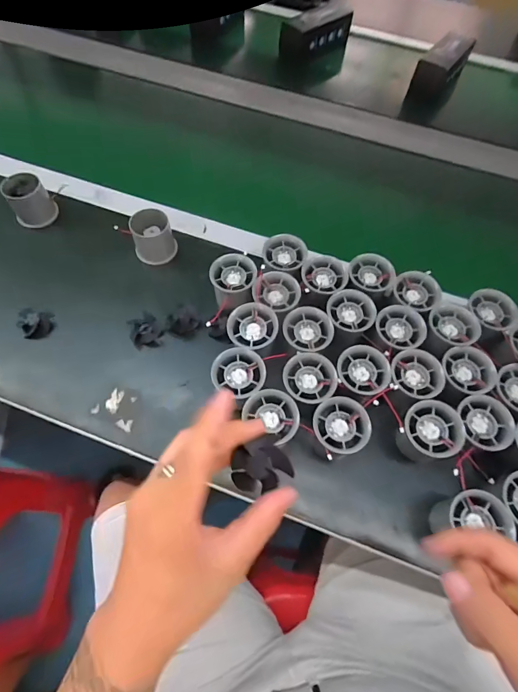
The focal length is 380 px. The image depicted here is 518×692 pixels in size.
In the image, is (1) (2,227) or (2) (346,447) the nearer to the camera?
(2) (346,447)

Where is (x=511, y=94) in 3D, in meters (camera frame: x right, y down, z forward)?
(0.642, -0.640, 0.957)

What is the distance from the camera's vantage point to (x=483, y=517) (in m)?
0.348

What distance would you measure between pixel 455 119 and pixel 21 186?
1211 mm

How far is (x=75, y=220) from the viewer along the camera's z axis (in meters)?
0.550

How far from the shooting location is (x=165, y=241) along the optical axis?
50.3 cm

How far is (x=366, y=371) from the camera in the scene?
1.358ft

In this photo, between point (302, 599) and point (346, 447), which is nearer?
point (346, 447)

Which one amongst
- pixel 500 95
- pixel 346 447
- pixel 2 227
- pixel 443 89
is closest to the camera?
pixel 346 447

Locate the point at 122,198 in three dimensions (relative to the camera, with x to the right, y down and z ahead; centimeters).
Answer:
(-20.4, -21.9, 56.0)

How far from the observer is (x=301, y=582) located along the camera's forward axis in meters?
0.624

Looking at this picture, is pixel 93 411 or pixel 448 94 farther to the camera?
pixel 448 94

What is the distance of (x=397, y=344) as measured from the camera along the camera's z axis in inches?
16.82

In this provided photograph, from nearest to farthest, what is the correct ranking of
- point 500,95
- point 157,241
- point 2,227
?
point 157,241
point 2,227
point 500,95

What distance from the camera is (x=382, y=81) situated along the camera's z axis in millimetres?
806

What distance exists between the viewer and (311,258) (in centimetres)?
46.7

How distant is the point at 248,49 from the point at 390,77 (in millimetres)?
315

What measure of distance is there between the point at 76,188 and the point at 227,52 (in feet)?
1.798

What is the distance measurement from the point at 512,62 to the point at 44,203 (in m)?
1.156

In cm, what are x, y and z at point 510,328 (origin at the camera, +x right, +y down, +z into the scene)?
(29.4, -2.1, 44.0)

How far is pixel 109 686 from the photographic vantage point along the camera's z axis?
8.18 inches

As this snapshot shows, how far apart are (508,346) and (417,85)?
59.1 centimetres

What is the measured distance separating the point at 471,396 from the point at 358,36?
3.078 ft
